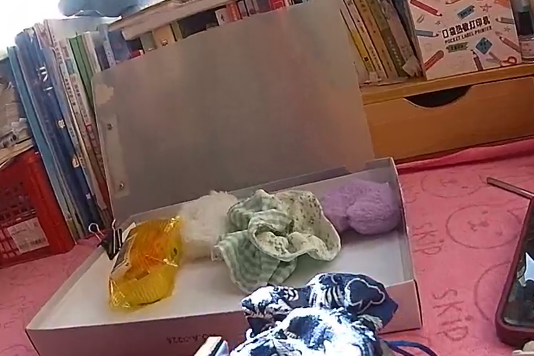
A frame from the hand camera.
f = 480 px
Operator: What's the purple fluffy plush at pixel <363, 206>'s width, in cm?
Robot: About 6.6 cm
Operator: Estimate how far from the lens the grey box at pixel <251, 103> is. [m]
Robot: About 0.520 m
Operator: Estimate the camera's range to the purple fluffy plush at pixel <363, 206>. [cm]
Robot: About 39.5 cm
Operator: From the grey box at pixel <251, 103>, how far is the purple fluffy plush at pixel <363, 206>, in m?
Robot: About 0.203 m
